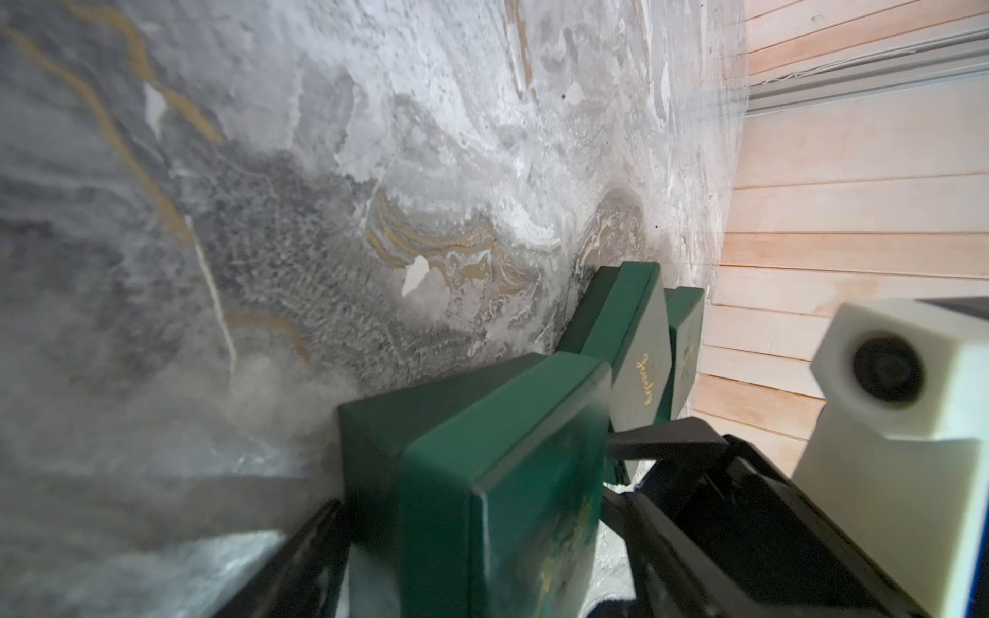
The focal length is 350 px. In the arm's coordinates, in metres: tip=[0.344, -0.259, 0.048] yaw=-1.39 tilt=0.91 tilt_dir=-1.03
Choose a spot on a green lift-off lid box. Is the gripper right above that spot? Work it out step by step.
Green lift-off lid box: pixel (616, 331)
Spot straight below the gripper: (413, 467)
Offset right in the image ~ 0.097 m
Offset up in the image ~ 0.030 m
Image right, in the arm's axes = (cos(yaw), sin(yaw)) = (cos(-1.39), sin(-1.39)) = (0.180, -0.984)
Image up, in the arm's axes = (-sin(yaw), cos(yaw)) = (0.984, 0.180)
Move = offset right * image right + offset up * image up = 0.097 * (0.180, -0.984) + 0.030 * (0.984, 0.180) = (0.047, -0.090) m
New position = tip + move = (0.344, -0.259) + (0.047, -0.090) = (0.391, -0.349) m
Distance to move = sqrt(0.047**2 + (-0.090)**2) = 0.102 m
Lined up (within 0.02 m)? 0.102 >= 0.02, so no
